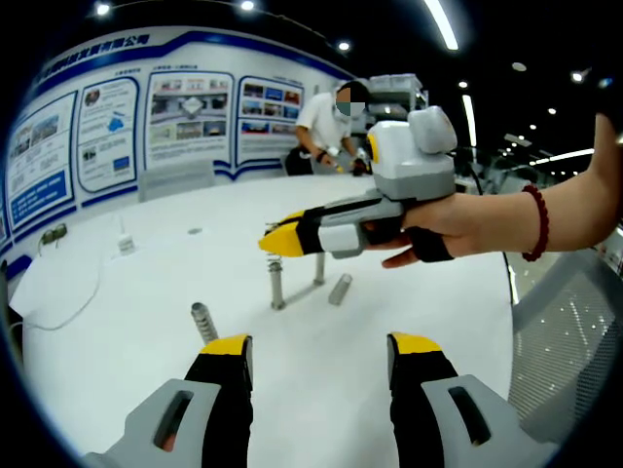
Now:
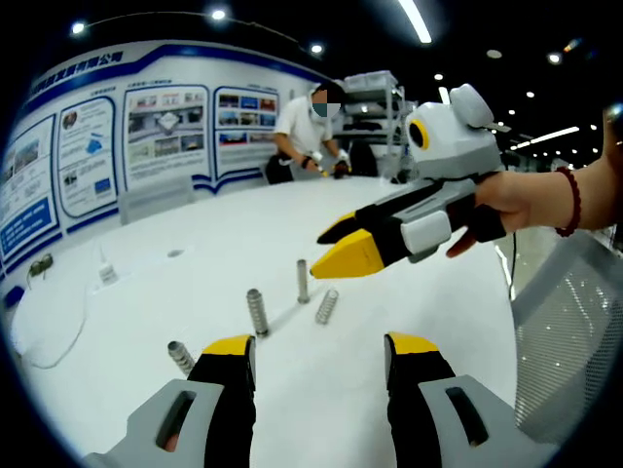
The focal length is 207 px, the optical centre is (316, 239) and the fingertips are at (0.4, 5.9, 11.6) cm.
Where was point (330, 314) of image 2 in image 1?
[343, 297]
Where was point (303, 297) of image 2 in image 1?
[319, 279]
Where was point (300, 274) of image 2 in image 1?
[318, 258]
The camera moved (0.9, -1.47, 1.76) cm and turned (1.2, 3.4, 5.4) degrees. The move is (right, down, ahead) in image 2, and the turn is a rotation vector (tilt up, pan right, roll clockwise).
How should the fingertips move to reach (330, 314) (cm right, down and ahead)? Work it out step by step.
In image 1: (343, 297)
Lens distortion: too large to triangulate
Depth by eye ≈ 23.1 cm
Right of the camera ≈ 1.7 cm
Down from the camera ≈ 8.9 cm
Offset = (right, down, depth) − fingertips = (1.7, 8.9, 23.1) − (0.4, 5.9, 11.6) = (1.3, 3.0, 11.5) cm
Would closing now pinch that exact spot? no
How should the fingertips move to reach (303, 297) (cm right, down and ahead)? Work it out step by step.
In image 1: (319, 279)
Lens distortion: too large to triangulate
Depth by eye ≈ 25.1 cm
Right of the camera ≈ -1.6 cm
Down from the camera ≈ 7.3 cm
Offset = (right, down, depth) − fingertips = (-1.6, 7.3, 25.1) − (0.4, 5.9, 11.6) = (-2.0, 1.4, 13.5) cm
Would closing now pinch that exact spot? no
